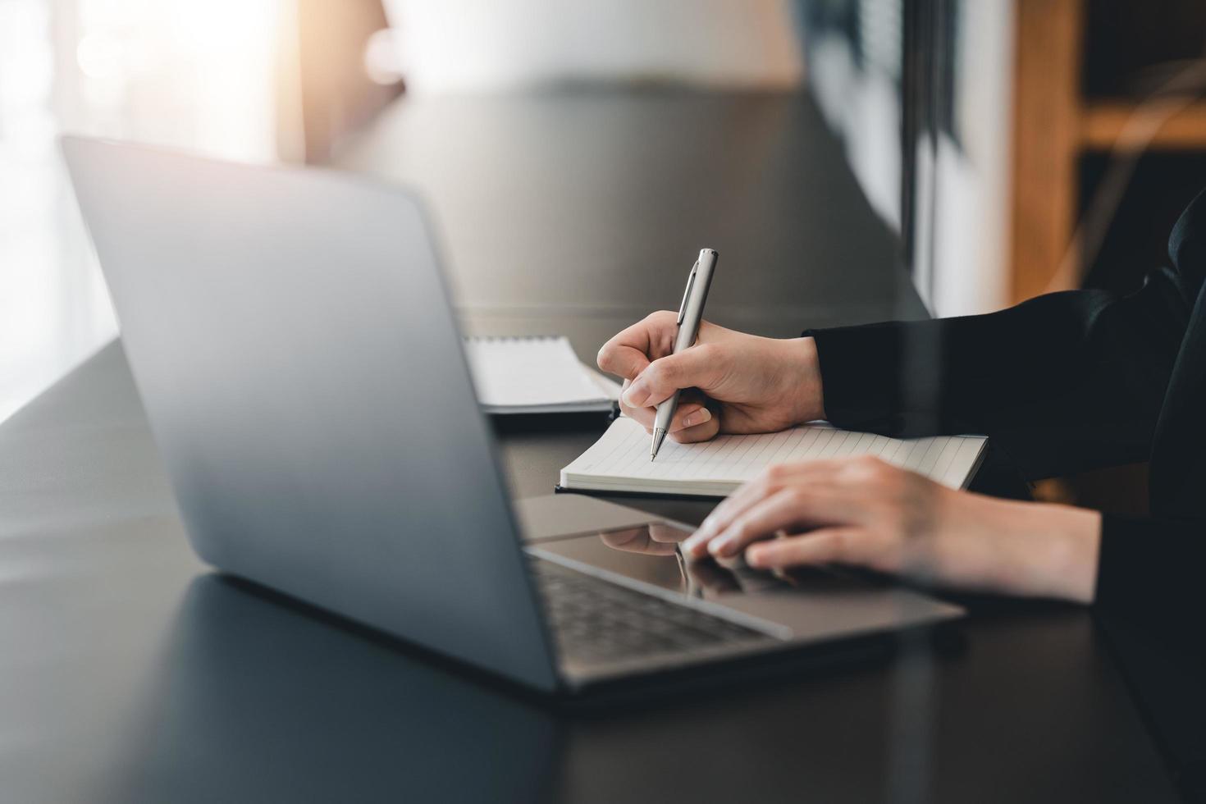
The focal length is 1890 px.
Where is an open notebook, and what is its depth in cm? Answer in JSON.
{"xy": [753, 457], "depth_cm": 89.6}
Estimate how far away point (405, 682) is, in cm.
65.3
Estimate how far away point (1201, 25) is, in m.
0.601
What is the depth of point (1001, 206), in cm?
60.8
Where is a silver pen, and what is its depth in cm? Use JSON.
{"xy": [685, 335], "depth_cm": 96.2}
